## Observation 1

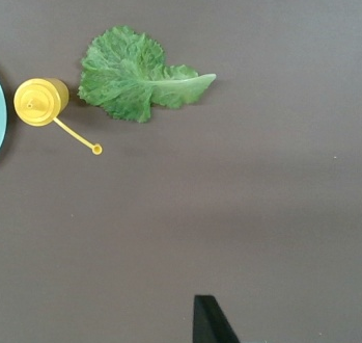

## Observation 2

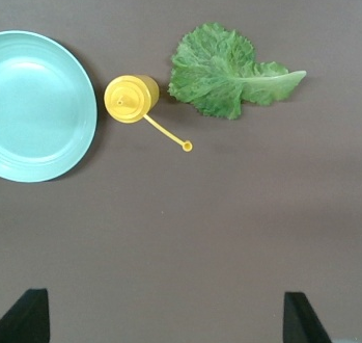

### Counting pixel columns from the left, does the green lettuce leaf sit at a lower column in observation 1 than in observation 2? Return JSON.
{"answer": "yes"}

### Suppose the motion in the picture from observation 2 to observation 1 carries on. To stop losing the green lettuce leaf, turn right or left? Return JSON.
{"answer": "left"}

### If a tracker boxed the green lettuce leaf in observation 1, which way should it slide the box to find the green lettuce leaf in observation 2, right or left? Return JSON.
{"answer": "right"}

